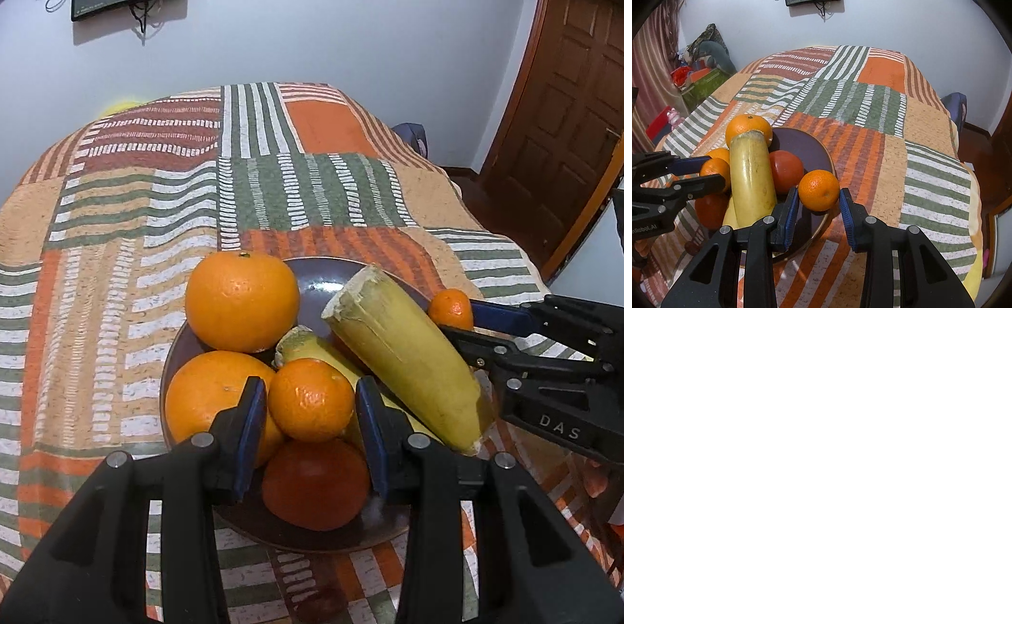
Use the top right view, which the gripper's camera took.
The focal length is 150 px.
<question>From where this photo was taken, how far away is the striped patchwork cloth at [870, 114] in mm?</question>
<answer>237 mm</answer>
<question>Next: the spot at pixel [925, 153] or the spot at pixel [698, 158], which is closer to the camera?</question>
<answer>the spot at pixel [698, 158]</answer>
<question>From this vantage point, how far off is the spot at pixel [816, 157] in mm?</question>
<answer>164 mm</answer>
